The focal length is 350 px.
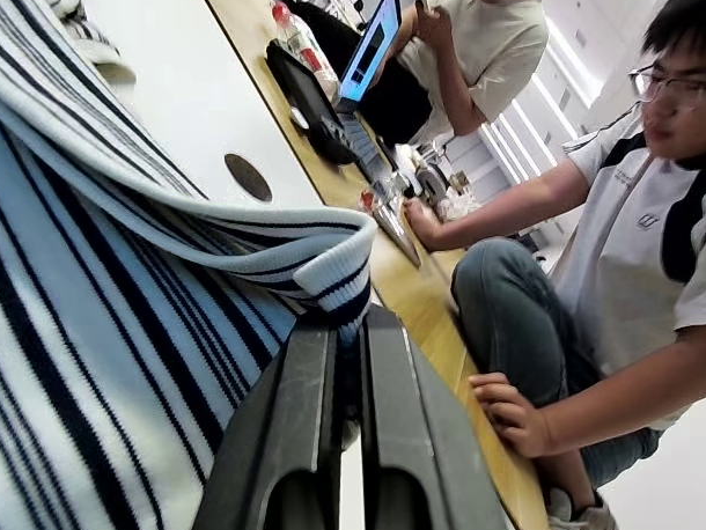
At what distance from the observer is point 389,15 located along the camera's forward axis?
73.8 centimetres

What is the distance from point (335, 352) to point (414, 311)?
17.22 inches

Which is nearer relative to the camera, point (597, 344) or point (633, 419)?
point (633, 419)

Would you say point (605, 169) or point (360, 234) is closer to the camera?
point (360, 234)

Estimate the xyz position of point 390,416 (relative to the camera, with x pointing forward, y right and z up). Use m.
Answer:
(0.058, 0.006, -0.026)

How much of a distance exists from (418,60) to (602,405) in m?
1.144

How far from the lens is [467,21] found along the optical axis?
117.2cm

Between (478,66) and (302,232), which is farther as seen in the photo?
(478,66)

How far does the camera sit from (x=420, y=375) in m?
0.066

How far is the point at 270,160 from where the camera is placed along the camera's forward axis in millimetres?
365

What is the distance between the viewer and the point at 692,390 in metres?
0.461

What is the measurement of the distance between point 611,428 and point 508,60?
42.87 inches

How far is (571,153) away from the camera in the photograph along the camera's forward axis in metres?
0.794

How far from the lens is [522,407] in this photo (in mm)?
516

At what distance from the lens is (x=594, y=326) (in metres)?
0.668

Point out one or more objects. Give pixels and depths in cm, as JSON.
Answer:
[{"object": "laptop", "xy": [368, 51], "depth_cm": 74.5}]

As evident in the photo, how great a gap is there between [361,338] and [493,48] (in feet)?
4.417

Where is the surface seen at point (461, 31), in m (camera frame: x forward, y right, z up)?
(1.180, 0.346, 0.742)
